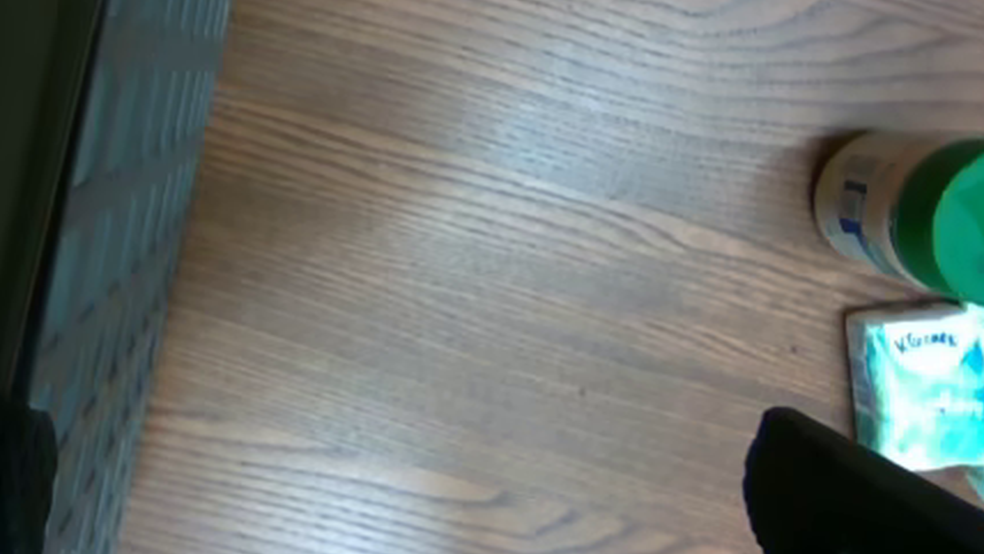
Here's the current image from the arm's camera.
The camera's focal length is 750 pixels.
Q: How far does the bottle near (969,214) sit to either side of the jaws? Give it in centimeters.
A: right: 22.3 cm
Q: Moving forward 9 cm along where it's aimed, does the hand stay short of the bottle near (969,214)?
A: yes
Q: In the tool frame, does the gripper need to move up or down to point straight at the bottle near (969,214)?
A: down
